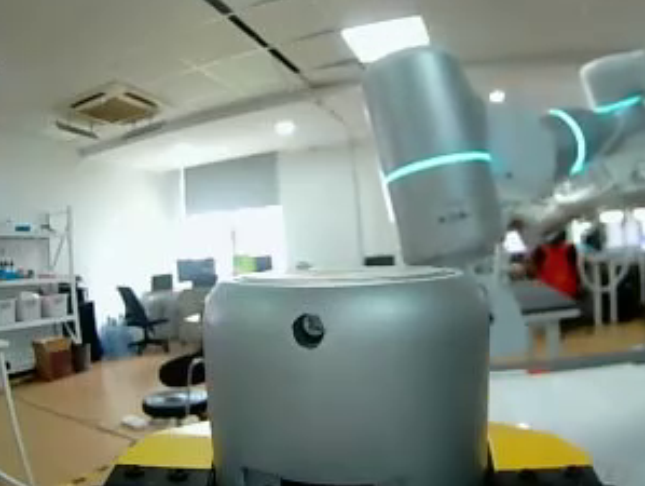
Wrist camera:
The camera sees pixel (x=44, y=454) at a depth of 205 centimetres.
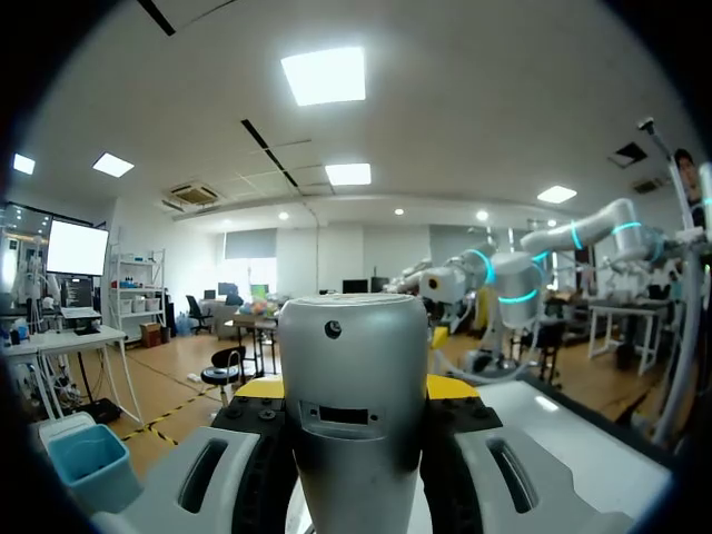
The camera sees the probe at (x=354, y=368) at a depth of 6 centimetres.
